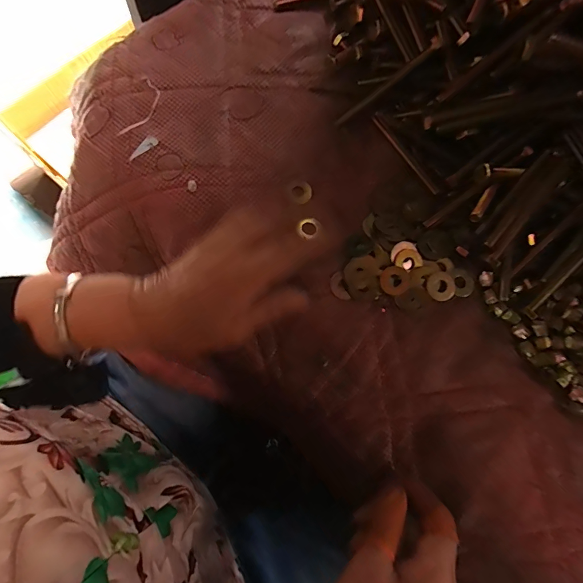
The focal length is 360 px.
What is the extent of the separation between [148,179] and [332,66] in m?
0.204

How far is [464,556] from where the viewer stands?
0.267m

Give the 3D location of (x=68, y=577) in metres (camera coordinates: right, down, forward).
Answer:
(-0.108, 0.139, 0.176)

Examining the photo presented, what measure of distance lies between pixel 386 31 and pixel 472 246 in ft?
0.681

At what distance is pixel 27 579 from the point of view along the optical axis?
165 millimetres

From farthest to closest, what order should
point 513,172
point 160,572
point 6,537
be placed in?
point 513,172 → point 160,572 → point 6,537

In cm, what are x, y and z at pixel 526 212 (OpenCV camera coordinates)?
(19.6, -6.5, 30.3)

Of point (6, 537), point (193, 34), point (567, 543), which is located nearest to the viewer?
point (6, 537)

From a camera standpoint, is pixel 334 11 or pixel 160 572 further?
pixel 334 11

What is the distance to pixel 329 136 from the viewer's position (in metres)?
0.335

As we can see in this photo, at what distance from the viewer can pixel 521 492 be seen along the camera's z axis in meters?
0.265

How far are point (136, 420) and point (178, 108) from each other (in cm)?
29.3

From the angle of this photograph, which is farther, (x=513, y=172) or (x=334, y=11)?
(x=334, y=11)

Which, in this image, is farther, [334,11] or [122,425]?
[334,11]

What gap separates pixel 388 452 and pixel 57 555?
0.721 feet

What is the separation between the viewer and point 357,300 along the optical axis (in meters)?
0.299

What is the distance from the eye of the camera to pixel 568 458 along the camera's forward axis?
0.906 feet

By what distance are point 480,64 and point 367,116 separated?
3.80 inches

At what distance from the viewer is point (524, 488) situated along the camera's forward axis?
0.267 metres

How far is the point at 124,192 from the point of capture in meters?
0.326

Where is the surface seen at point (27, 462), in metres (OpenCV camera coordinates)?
(-0.145, 0.094, 0.200)

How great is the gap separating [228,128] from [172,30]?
0.119 m

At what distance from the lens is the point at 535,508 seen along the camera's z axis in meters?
0.263
